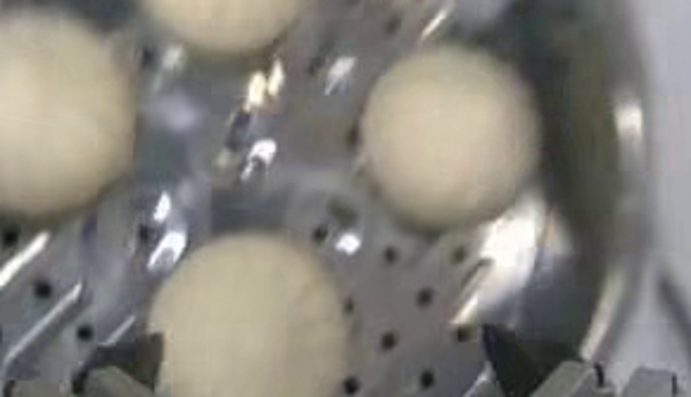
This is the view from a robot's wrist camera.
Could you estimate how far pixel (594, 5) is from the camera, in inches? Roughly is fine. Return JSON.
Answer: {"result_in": 12}
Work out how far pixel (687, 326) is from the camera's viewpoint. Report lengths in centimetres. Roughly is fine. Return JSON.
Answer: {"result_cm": 52}
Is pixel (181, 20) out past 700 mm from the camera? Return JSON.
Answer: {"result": false}
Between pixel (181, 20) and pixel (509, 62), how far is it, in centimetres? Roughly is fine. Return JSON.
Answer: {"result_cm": 14}
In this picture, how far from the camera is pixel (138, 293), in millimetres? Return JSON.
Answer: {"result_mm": 293}
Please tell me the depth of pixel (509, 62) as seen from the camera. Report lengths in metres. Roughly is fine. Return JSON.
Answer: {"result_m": 0.34}
